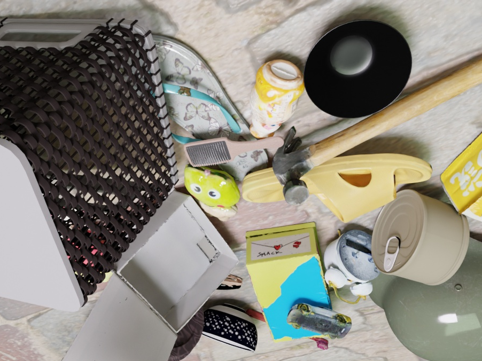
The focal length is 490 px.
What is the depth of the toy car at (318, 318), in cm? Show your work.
Endpoints: (289, 312), (350, 329)
Actual size ≈ 10.4 cm
Size in pixels = √((350 - 289)² + (329 - 312)²) = 63 px
Distance from the camera = focal length × actual size / size in pixels = 490 × 10.4 / 63 = 80.9 cm
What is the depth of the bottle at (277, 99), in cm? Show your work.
Endpoints: (284, 59), (266, 137)
Actual size ≈ 10.4 cm
Size in pixels = √((284 - 266)² + (137 - 59)²) = 80 px
Distance from the camera = focal length × actual size / size in pixels = 490 × 10.4 / 80 = 63.7 cm
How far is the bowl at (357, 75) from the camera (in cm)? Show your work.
Endpoints: (304, 69), (411, 69)
Actual size ≈ 13.0 cm
Size in pixels = 411 - 304 = 107 px
Distance from the camera = focal length × actual size / size in pixels = 490 × 13.0 / 107 = 59.5 cm
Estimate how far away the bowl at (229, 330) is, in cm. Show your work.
Endpoints: (204, 317), (257, 332)
Actual size ≈ 10.4 cm
Size in pixels = √((257 - 204)² + (332 - 317)²) = 55 px
Distance from the camera = focal length × actual size / size in pixels = 490 × 10.4 / 55 = 92.7 cm
